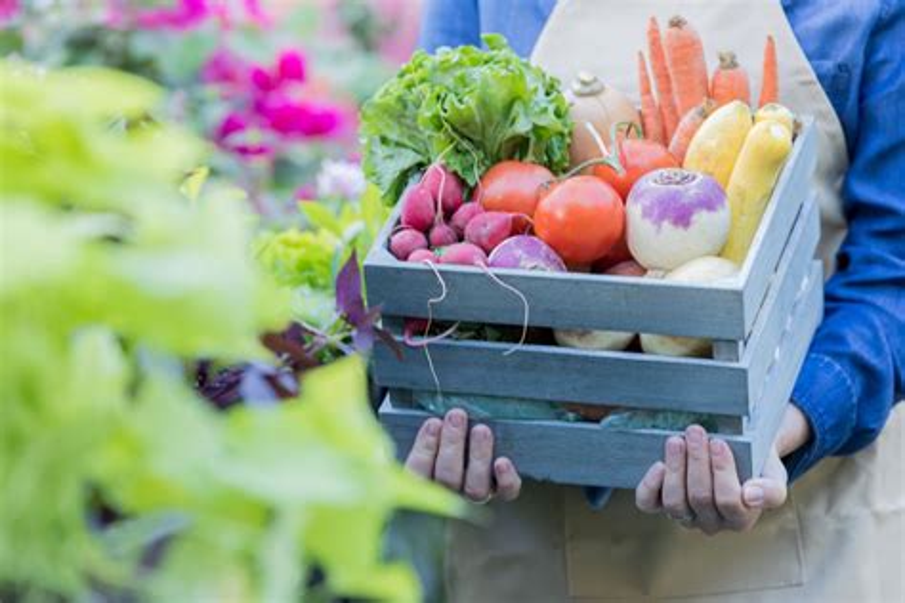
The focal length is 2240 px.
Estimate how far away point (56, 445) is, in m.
1.081
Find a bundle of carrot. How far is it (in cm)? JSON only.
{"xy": [692, 83], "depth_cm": 193.9}
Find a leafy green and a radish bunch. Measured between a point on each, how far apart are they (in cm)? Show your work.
Leafy green: pixel (464, 117), depth ≈ 187.9 cm
Radish bunch: pixel (447, 224), depth ≈ 187.7 cm
Gap across the image ≈ 9.1 cm
Depth gap = 187.9 - 187.7 = 0.2 cm
Distance = sqrt(gap across the image^2 + depth gap^2) = sqrt(9.1^2 + 0.2^2) = 9.1 cm
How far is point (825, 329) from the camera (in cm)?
205.4
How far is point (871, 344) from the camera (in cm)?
202.6
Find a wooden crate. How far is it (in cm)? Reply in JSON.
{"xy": [625, 378], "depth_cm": 178.9}
